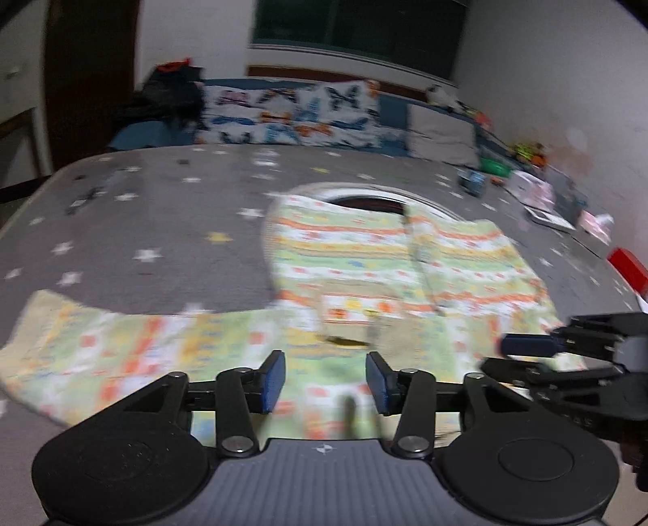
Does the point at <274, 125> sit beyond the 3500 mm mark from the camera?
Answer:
No
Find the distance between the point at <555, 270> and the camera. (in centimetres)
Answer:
37
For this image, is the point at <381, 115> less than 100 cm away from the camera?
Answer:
No
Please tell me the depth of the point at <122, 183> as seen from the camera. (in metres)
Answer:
0.37
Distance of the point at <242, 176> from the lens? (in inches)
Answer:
16
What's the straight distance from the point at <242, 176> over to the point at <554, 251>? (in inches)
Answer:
21
